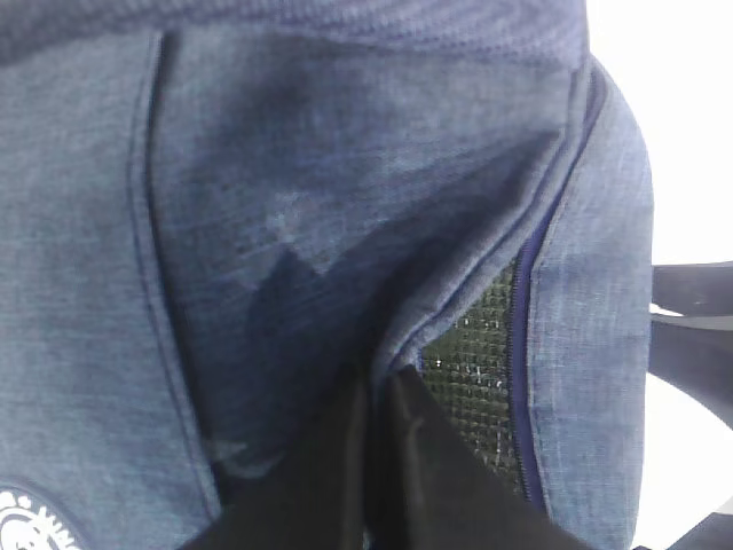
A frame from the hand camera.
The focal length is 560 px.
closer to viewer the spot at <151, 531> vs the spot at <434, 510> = spot at <434, 510>
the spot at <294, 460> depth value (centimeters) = 8.1
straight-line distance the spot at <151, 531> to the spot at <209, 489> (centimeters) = 1.6
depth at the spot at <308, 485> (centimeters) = 7.4
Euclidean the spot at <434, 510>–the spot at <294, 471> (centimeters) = 2.0
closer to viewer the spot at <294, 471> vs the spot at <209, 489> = spot at <294, 471>
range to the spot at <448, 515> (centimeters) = 6.8
